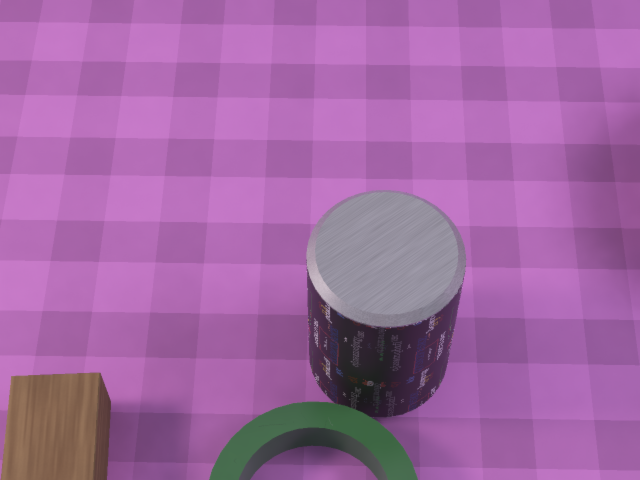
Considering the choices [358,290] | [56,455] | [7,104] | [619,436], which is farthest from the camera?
[7,104]

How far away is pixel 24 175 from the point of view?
71.3cm

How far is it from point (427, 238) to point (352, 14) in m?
0.264

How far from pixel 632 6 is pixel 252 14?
0.246m

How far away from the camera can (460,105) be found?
73.9cm

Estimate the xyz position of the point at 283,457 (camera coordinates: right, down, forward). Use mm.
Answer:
(-19, 112, 620)

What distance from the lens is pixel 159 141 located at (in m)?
0.726

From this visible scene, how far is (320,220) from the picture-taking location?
568 mm

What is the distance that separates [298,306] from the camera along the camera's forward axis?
0.666 meters

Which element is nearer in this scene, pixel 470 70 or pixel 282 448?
pixel 282 448

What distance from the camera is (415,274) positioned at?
21.63 inches

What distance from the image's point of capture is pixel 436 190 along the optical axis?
70.6 centimetres

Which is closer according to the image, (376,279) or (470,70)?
(376,279)

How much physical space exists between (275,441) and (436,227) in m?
0.138

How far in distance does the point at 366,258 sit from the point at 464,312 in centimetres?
12.8

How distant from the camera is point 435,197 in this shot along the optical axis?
0.704 meters

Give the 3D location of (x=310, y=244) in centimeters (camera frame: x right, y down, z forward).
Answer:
(-0.4, 0.2, 56.1)
